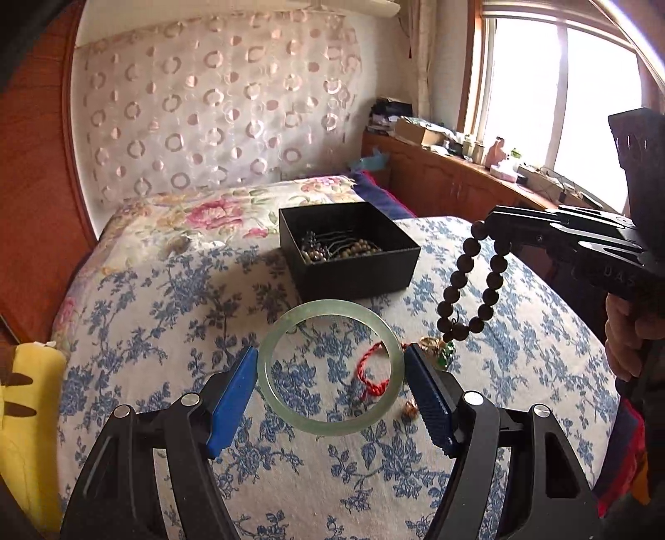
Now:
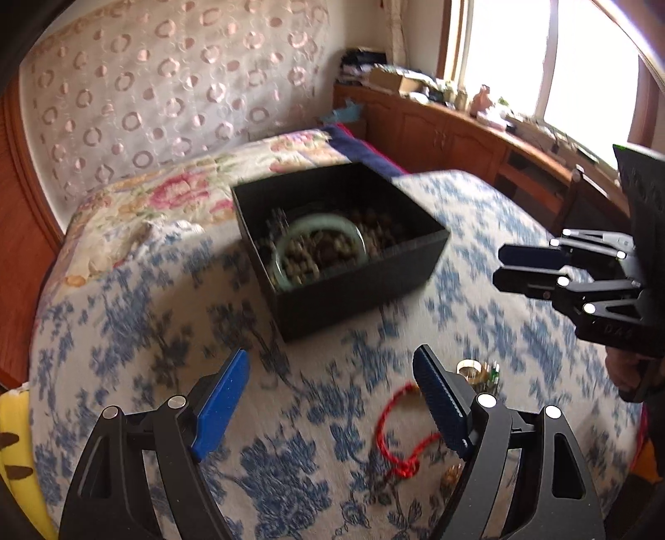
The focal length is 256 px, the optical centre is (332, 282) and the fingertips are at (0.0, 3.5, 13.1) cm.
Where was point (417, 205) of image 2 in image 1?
[409, 237]
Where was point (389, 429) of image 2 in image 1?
[367, 367]
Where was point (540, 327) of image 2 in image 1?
[499, 326]
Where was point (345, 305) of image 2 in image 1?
[347, 286]
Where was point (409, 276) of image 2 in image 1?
[391, 276]
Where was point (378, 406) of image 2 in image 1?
[362, 352]
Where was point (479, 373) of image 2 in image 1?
[437, 343]
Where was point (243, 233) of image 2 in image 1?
[284, 241]
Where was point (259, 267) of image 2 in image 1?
[295, 257]
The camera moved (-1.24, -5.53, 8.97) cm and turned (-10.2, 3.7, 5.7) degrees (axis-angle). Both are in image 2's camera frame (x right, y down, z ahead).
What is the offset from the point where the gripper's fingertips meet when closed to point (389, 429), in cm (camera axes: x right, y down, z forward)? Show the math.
Match in image 1: (367, 367)
Lens distortion: too large to triangulate
Depth: about 13.1 cm
Right of the camera: about 3.4 cm
Down from the camera: about 8.7 cm
Offset = (right, down, depth) - fingertips = (3.4, 8.7, 13.1) - (0.0, 3.5, 13.1) = (3.4, 5.2, 0.0) cm
Is that point where the fingertips would close? no
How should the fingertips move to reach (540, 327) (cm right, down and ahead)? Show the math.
Match in image 1: (499, 326)
Lens distortion: too large to triangulate
Depth: about 17.8 cm
Right of the camera: about 19.4 cm
Down from the camera: about 4.2 cm
Offset = (right, down, depth) - fingertips = (19.4, 4.2, 17.8) - (0.0, 3.5, 13.1) = (19.4, 0.7, 4.7) cm
Is that point where the fingertips would close? no
